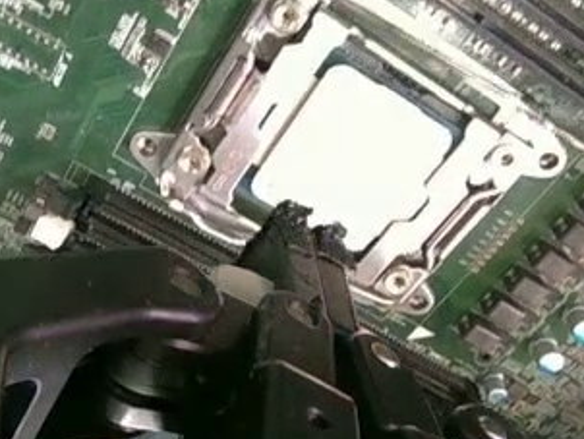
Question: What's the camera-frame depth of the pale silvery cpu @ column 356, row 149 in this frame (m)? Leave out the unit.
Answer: 0.205

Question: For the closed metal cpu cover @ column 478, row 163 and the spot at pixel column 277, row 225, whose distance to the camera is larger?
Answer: closed metal cpu cover @ column 478, row 163

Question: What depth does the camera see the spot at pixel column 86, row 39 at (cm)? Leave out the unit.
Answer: 19.9

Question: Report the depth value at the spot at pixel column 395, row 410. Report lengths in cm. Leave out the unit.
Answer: 10.8

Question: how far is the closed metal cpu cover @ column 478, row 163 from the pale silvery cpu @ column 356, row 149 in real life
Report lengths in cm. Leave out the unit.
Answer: 3.4

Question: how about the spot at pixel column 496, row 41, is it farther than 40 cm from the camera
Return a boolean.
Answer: false

